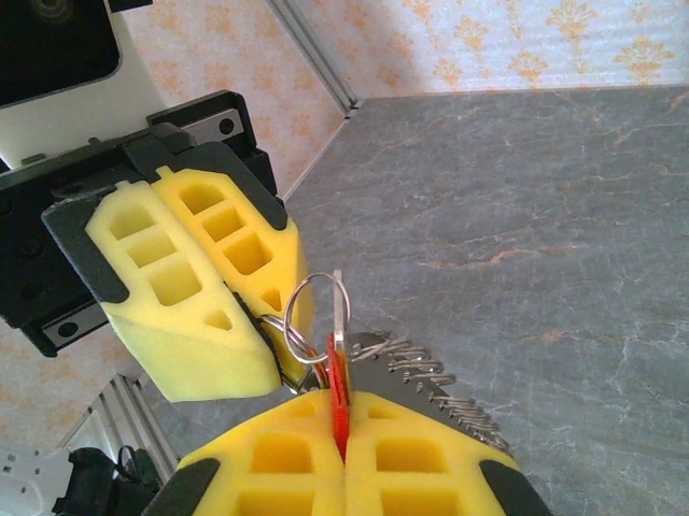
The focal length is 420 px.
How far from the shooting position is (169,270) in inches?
3.96

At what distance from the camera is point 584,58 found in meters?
0.53

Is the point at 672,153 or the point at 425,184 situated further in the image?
the point at 425,184

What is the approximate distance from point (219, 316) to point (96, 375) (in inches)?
32.26

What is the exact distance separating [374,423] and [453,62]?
2.317 ft

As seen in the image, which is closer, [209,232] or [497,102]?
[209,232]

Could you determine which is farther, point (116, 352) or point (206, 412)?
point (116, 352)

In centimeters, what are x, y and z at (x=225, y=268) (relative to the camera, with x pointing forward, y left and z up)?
(10.4, 3.0, -0.3)

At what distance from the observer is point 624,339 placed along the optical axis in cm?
36.4

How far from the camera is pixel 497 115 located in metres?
0.62

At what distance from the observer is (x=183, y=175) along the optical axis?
0.12 meters

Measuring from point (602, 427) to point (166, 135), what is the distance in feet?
1.24

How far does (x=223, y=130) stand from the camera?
0.16 meters

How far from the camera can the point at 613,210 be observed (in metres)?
0.44

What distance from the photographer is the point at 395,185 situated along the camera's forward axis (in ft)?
2.15

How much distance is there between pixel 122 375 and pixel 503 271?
708mm

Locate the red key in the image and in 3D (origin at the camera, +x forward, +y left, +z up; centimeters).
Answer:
(340,389), at (7.4, 0.1, -2.4)

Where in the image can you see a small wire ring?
(320, 275)

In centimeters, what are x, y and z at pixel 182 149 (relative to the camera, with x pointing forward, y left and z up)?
(12.6, 5.0, 3.1)
